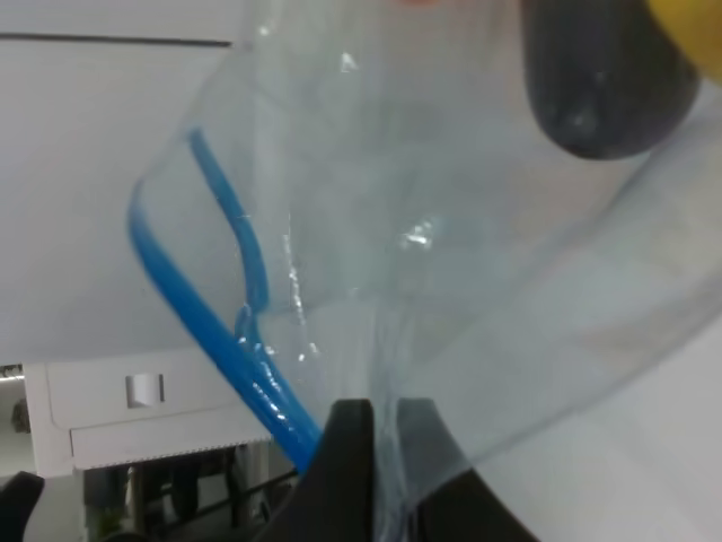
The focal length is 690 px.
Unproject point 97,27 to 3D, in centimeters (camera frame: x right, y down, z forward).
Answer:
(-26.7, -24.6, 69.8)

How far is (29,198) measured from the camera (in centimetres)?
78.6

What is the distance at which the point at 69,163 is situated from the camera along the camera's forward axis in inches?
30.30

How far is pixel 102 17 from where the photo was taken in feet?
2.275

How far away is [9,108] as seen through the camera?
0.730 meters

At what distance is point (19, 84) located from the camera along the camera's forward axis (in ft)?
2.362

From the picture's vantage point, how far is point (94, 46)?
0.711 m

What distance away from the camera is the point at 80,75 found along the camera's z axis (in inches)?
28.44

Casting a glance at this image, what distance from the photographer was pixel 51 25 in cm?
69.8

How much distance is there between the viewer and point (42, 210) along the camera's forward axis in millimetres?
798
